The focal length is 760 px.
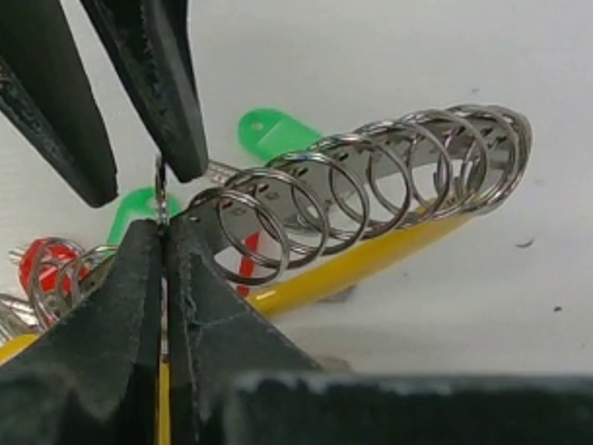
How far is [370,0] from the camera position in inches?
12.53

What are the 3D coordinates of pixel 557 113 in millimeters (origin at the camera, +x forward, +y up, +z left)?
(301, 42, -97)

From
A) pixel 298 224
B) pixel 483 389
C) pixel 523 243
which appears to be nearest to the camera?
pixel 483 389

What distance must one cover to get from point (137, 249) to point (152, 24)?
0.118 feet

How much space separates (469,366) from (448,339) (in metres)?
0.010

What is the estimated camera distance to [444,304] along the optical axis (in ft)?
0.863

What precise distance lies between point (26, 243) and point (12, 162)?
3.5 centimetres

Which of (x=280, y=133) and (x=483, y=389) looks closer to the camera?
(x=483, y=389)

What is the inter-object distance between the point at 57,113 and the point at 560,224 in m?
0.205

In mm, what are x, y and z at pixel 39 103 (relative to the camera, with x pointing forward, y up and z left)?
(119, 19, 42)

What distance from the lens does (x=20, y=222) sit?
0.854 feet

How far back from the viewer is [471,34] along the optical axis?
12.40 inches

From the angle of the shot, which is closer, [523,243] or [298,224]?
[298,224]

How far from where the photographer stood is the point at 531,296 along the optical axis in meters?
0.267

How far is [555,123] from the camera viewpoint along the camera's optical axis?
11.76 inches

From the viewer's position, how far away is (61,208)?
0.264m

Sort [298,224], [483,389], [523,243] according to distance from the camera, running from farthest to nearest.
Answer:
1. [523,243]
2. [298,224]
3. [483,389]

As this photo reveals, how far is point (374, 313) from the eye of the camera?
259 mm

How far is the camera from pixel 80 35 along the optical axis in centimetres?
30.1

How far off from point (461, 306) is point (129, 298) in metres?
0.180

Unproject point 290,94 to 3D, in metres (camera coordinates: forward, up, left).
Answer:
(0.294, 0.050, 0.003)

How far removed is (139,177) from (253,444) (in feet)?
0.813
